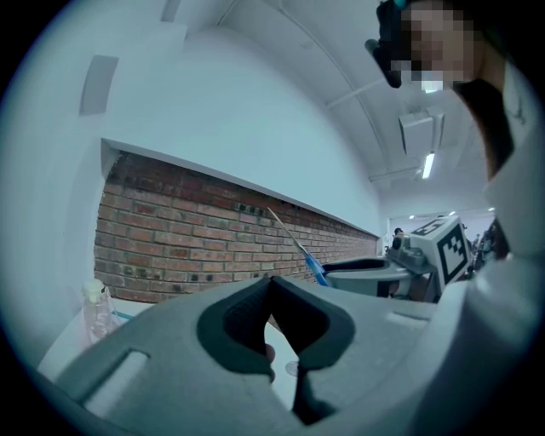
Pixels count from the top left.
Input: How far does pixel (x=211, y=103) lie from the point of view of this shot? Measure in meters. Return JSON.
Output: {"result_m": 0.50}
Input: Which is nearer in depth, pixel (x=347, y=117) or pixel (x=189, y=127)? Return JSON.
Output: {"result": "pixel (x=189, y=127)"}
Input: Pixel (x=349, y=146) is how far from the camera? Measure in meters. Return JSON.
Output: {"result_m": 2.01}
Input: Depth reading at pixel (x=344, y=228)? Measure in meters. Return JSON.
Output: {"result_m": 1.77}
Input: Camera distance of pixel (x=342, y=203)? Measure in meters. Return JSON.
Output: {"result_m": 1.43}
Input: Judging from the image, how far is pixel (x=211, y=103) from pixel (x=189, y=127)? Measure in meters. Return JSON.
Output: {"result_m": 0.21}
